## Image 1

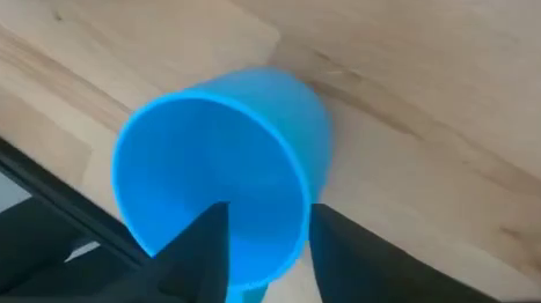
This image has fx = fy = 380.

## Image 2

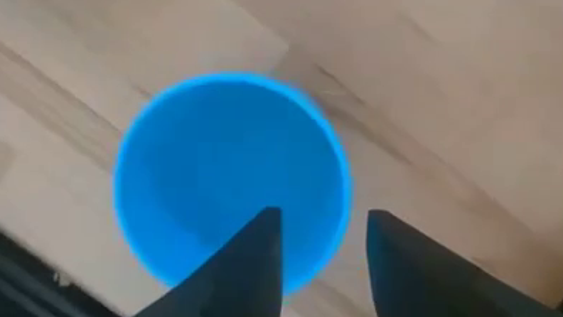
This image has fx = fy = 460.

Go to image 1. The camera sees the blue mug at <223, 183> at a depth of 20.9 cm.
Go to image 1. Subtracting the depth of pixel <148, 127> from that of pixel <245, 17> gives 4.7 cm.
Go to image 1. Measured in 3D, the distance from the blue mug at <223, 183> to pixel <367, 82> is 9.4 cm.
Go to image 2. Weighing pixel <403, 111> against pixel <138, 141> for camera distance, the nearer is pixel <138, 141>.
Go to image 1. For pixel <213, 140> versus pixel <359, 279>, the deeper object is pixel <213, 140>.
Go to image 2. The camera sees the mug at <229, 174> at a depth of 22.4 cm.
